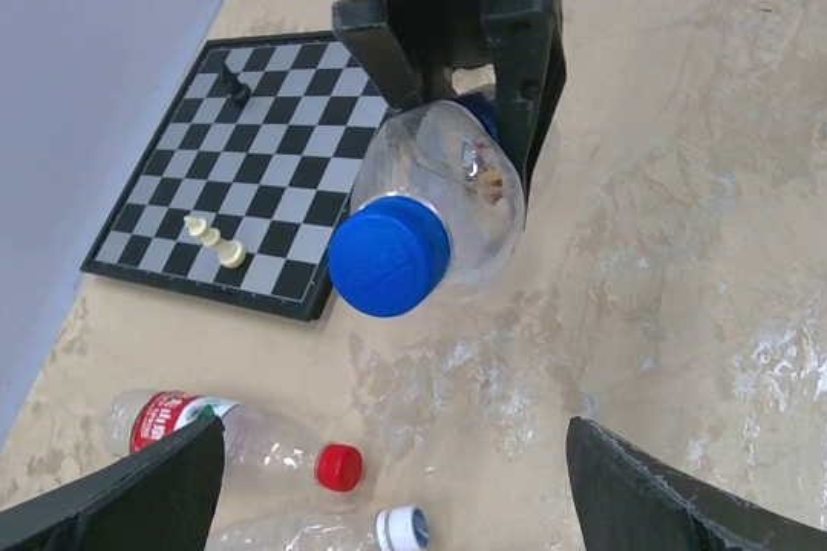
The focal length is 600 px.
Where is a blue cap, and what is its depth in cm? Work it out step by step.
Position in the image: (391, 247)
Endpoints: (345, 299), (433, 211)
Apparent span = sqrt((433 - 345)^2 + (299 - 211)^2) = 124 px
Physical span ≈ 3.5 cm
Depth = focal length * physical span / apparent span = 600 * 3.5 / 124 = 16.9 cm
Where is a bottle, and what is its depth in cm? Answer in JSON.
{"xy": [274, 456], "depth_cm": 41.4}
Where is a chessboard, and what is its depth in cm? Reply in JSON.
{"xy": [265, 163], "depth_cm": 57.8}
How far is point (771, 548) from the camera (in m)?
0.072
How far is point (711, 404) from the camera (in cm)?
36.3
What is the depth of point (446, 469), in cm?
41.1
